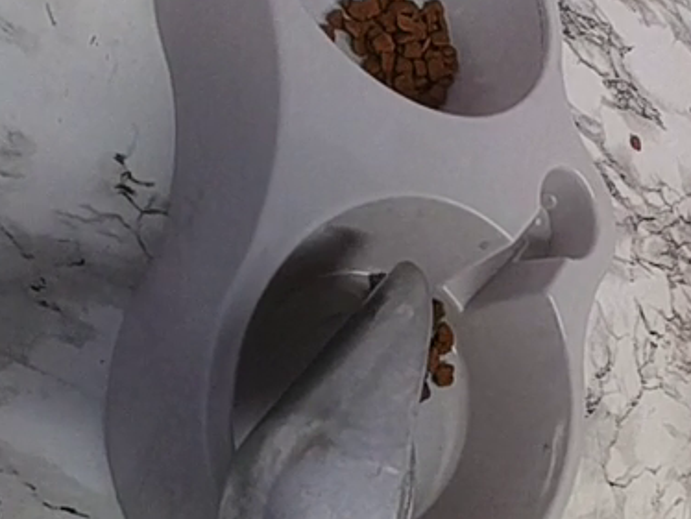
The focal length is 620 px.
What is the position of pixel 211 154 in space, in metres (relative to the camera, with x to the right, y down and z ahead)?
(-0.039, -0.031, 0.176)

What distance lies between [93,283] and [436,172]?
10.7 cm

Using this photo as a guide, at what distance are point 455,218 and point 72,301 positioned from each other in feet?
0.39

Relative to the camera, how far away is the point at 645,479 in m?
0.30

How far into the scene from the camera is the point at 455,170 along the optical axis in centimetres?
18.7

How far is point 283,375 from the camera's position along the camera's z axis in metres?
0.19

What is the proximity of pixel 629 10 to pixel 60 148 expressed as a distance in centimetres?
36.9

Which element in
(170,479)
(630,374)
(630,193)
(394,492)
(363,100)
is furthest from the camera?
(630,193)

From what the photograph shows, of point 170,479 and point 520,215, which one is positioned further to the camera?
point 520,215

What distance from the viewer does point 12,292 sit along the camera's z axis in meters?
0.16

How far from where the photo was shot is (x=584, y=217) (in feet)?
0.74

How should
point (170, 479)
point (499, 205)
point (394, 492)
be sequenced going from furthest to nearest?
point (499, 205) > point (170, 479) > point (394, 492)

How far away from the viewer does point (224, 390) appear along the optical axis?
0.456 ft

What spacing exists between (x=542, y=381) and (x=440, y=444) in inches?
1.77

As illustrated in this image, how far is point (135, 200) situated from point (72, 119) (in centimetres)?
3.3

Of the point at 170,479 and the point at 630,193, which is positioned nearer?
the point at 170,479

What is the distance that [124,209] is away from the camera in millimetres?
184

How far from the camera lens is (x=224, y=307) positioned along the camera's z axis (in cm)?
14.3

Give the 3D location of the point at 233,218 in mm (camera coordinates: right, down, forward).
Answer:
(-28, -10, 157)

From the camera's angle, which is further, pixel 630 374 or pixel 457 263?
pixel 630 374

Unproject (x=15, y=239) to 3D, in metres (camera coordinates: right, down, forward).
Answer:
(-0.096, -0.008, 0.165)

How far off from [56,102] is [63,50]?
18 mm

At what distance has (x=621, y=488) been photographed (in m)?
0.29
